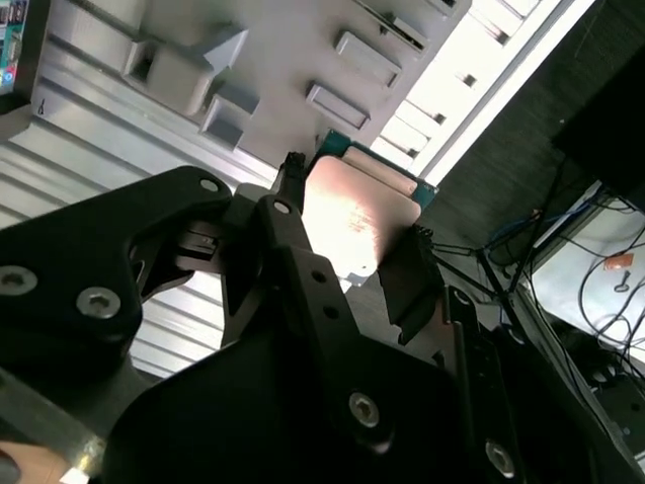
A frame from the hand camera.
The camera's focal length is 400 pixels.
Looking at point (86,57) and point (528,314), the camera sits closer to point (86,57).
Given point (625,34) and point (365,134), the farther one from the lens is point (625,34).
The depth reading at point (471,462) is 6.4 centimetres.
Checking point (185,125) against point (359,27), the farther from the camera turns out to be point (185,125).
